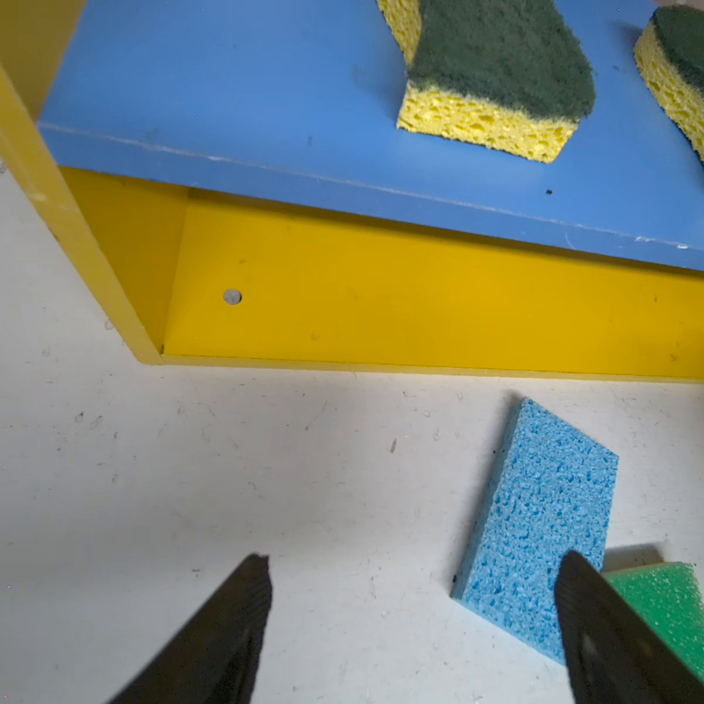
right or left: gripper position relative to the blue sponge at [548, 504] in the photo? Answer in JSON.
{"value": "left"}
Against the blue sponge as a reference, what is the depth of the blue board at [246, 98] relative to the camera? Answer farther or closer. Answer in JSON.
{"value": "closer"}
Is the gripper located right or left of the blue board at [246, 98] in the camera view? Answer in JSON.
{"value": "right"}
